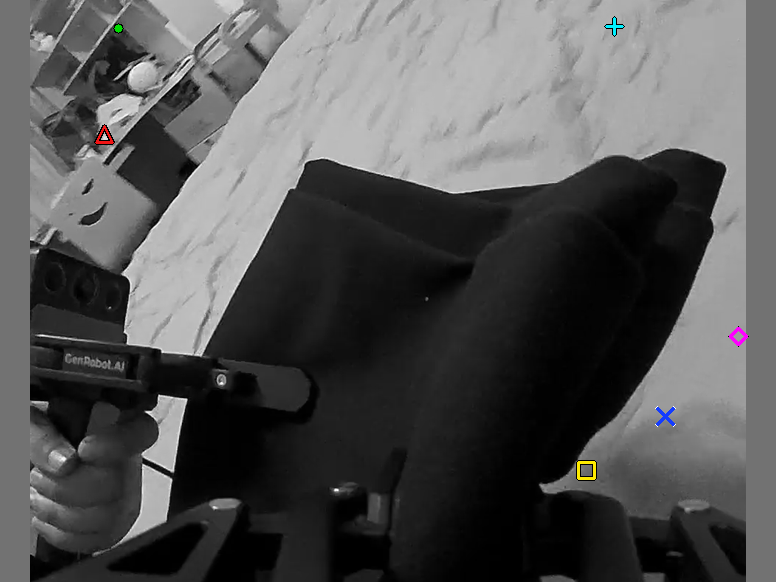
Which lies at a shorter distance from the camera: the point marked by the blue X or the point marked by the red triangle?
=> The point marked by the blue X.
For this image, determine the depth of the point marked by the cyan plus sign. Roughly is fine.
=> Roughly 75 cm.
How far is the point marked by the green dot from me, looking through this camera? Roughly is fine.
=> Roughly 259 cm.
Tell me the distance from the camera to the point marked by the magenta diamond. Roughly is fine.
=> Roughly 36 cm.
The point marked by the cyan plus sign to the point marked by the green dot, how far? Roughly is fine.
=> Roughly 284 cm.
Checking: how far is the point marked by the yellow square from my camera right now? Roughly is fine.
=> Roughly 37 cm.
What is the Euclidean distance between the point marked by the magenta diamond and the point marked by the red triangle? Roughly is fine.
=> Roughly 322 cm.
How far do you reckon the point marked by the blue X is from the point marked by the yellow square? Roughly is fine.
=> Roughly 7 cm.
